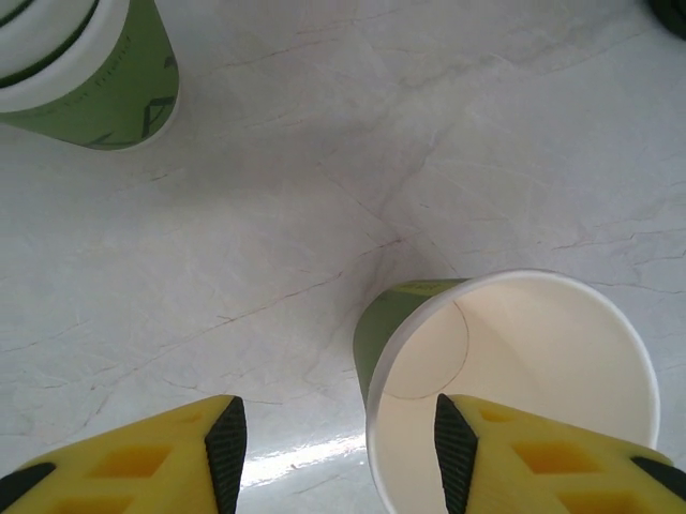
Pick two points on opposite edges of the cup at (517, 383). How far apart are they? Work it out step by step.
Real size ≈ 8.5 cm
Edges: (365, 405), (651, 365)
Size in the image = √((651 − 365)² + (405 − 365)²) = 289 px
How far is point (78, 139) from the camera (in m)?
0.160
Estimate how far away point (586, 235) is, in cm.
23.6
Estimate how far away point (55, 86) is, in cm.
10.9
